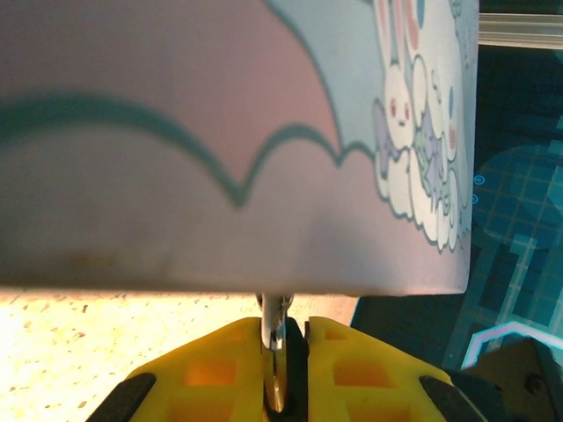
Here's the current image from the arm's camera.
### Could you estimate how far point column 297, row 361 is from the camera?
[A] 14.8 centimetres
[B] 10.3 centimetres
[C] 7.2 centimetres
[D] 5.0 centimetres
C

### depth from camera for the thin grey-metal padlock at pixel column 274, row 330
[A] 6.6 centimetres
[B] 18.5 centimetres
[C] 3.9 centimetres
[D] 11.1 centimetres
A

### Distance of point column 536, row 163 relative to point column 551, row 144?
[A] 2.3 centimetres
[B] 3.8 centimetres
B

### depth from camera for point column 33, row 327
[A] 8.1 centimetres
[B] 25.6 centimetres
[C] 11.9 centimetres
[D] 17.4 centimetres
C

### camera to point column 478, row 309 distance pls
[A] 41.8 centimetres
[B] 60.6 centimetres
B

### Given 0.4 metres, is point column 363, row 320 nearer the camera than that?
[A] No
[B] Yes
A

